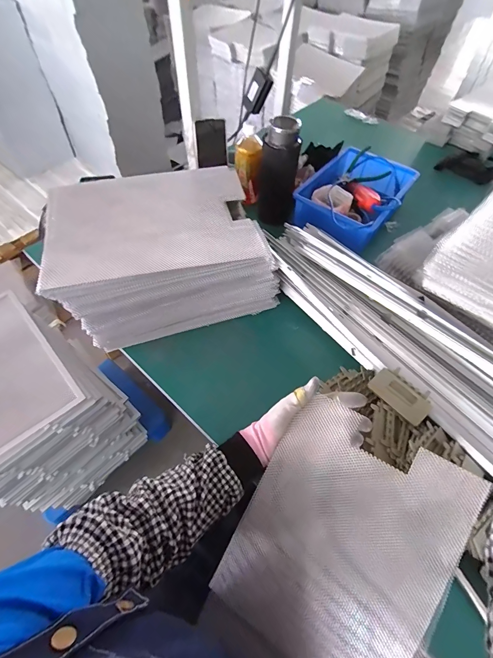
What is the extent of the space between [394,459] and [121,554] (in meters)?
0.354

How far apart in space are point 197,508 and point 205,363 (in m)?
0.254

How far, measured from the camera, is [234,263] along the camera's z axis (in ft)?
1.686

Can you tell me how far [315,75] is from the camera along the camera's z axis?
1.318 meters

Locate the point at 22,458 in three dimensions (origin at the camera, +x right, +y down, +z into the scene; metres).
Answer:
(-0.389, 0.225, 0.546)

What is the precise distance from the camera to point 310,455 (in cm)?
43.8

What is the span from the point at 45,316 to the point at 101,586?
1388 mm

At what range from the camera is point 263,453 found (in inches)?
17.60

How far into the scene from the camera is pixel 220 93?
1559 millimetres

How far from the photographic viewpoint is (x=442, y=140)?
0.965 meters

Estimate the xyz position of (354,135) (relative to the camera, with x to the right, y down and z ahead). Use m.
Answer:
(0.376, -0.676, 1.100)

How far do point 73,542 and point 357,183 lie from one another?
0.898 metres

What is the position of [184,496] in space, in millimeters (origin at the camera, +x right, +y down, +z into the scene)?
(-76, 207, 387)

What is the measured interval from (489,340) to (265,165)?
567mm

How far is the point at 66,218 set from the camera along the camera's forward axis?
19.96 inches

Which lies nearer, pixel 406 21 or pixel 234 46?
pixel 234 46

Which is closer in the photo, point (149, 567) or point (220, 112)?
point (149, 567)

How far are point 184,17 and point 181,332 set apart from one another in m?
0.549

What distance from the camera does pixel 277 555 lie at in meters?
0.414

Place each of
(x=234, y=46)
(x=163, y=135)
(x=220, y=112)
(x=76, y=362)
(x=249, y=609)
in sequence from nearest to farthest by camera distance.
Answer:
(x=249, y=609), (x=76, y=362), (x=234, y=46), (x=220, y=112), (x=163, y=135)

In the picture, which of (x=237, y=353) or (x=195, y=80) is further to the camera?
(x=195, y=80)

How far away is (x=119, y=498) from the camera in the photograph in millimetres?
384

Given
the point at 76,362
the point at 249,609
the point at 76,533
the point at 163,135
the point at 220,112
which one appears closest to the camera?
the point at 76,533
